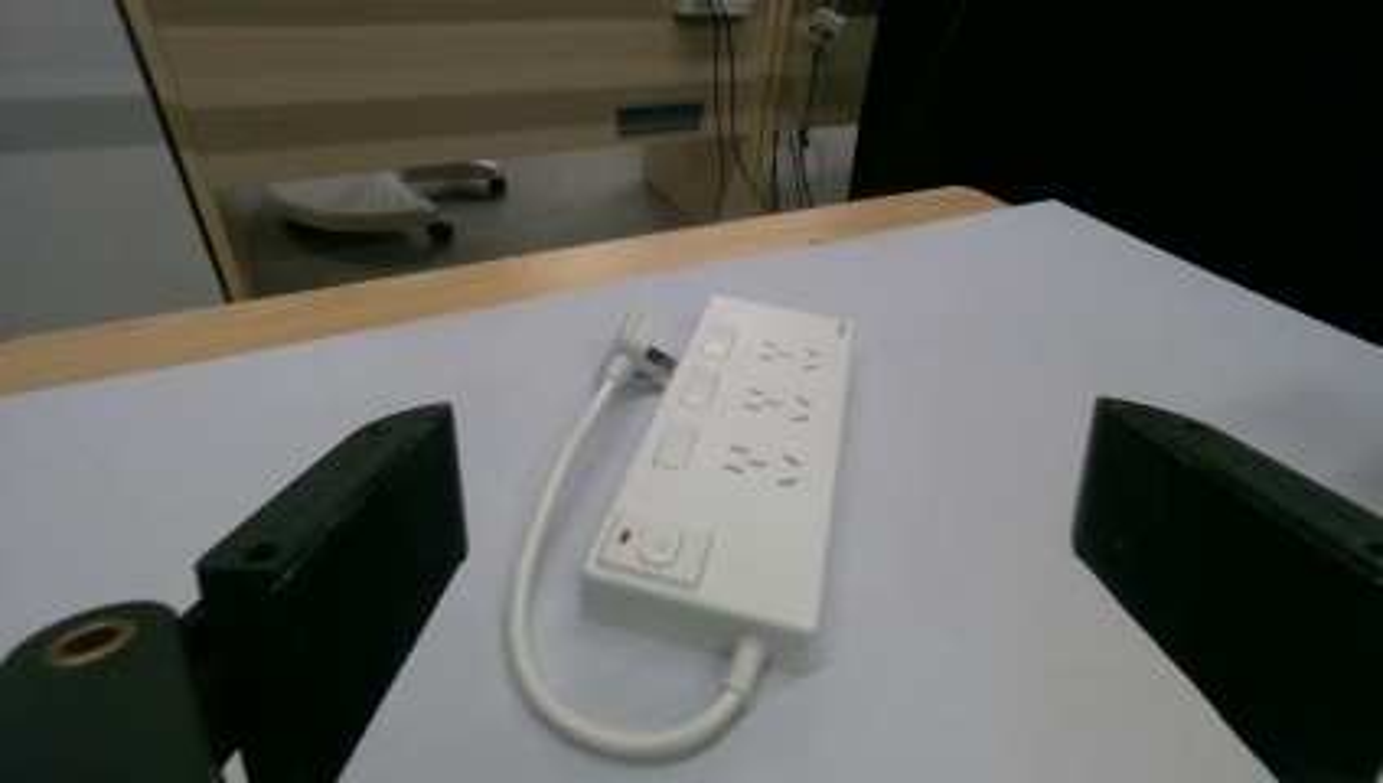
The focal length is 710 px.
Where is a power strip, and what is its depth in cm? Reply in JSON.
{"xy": [702, 572], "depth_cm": 25.6}
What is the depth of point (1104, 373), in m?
0.431
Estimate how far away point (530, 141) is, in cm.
140.5
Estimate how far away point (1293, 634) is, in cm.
6.7
